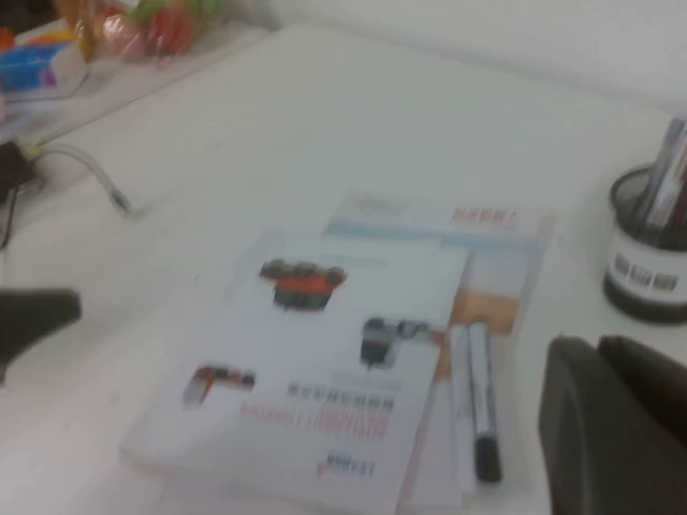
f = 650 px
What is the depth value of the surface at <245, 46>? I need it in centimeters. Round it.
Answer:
116
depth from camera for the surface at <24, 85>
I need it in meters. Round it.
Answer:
1.09
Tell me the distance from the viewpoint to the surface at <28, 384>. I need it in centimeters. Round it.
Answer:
58
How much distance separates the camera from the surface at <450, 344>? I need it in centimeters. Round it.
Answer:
54
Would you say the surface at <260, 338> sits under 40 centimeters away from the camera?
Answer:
no
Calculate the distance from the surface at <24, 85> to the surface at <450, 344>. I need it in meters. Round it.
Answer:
0.90
